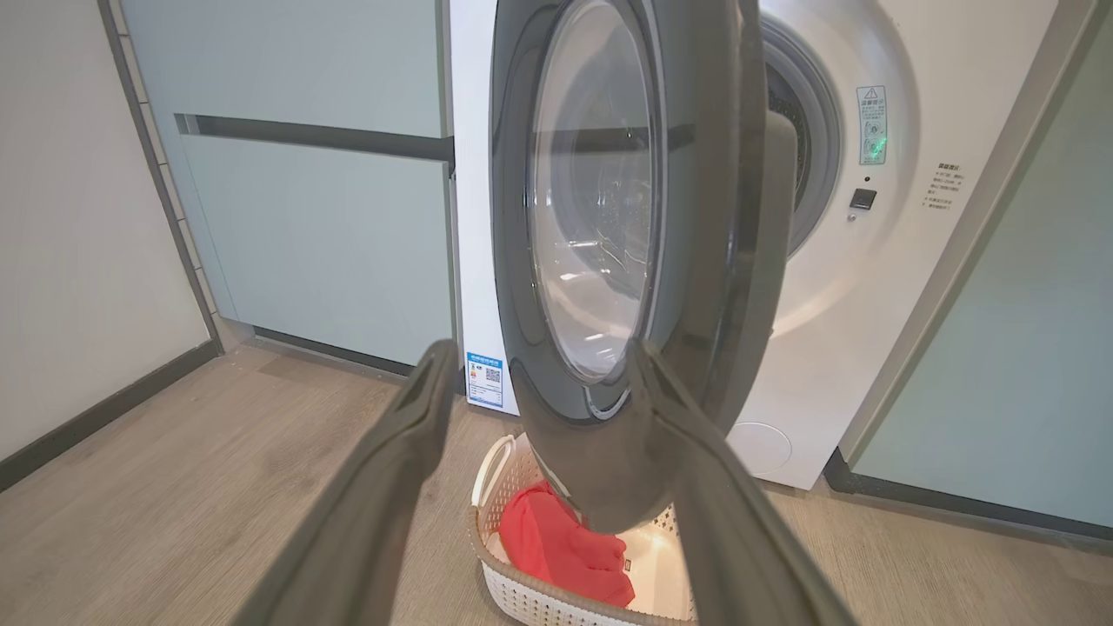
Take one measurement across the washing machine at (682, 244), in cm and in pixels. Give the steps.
Physical size ≈ 60.4 cm
Opposite edges: (458, 244), (944, 244)
Size in the image = 944 − 458 = 486 px
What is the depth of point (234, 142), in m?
0.689
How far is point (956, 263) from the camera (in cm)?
46.7
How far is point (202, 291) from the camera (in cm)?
89.4
